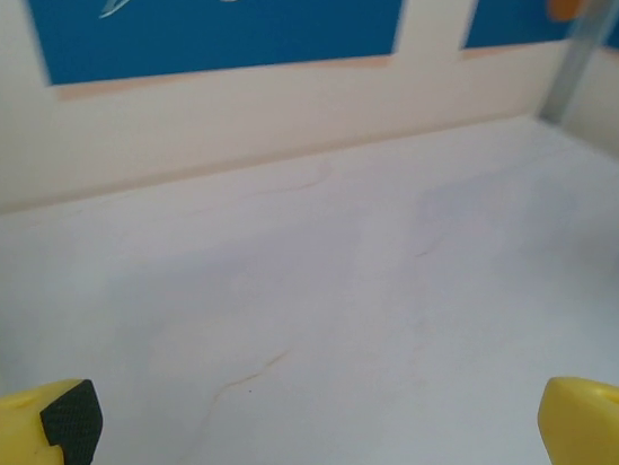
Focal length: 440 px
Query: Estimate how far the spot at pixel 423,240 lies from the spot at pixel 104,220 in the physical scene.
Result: 34.6 cm
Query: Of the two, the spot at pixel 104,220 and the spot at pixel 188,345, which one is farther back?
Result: the spot at pixel 104,220
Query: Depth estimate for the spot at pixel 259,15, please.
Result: 48.0 cm
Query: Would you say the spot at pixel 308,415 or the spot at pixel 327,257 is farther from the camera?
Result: the spot at pixel 327,257
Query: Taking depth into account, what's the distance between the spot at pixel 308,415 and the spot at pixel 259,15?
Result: 40.5 cm
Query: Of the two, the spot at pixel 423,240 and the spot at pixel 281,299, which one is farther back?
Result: the spot at pixel 423,240
